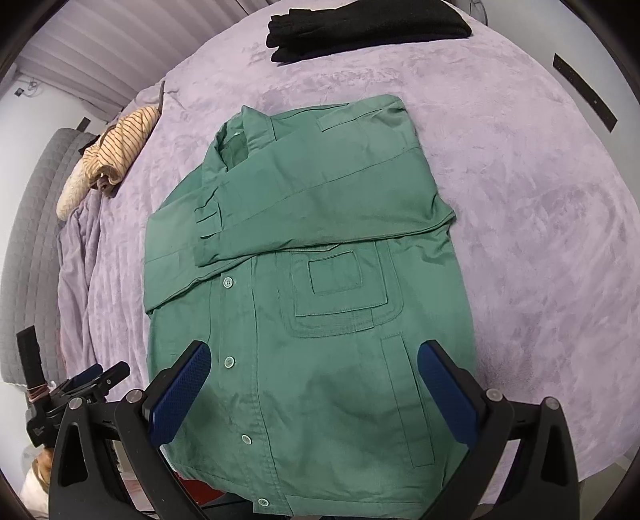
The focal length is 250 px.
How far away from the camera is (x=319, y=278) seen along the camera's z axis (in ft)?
0.881

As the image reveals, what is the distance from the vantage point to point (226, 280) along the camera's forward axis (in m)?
0.322

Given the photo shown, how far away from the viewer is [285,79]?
1.207 ft

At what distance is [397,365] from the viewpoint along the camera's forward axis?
0.206m

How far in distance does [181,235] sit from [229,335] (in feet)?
0.711

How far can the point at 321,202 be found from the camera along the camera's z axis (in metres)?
0.283

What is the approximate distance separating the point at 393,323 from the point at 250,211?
23.2cm

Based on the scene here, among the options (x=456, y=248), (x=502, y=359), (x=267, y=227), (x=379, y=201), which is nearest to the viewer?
(x=502, y=359)

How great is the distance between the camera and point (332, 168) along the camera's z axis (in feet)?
0.940

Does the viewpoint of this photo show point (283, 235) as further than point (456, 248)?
Yes

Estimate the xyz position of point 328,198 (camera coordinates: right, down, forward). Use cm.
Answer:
(1.5, -8.7, 28.1)

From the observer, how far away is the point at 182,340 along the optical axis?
32.8cm

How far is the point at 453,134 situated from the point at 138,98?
158.1 centimetres

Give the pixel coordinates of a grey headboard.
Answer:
[28,257]

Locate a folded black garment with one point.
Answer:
[363,24]

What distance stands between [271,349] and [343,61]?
48.8 centimetres

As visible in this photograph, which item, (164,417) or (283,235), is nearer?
(164,417)

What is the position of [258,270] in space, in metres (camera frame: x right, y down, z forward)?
(-0.071, -0.002, 0.304)

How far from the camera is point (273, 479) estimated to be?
0.719 ft
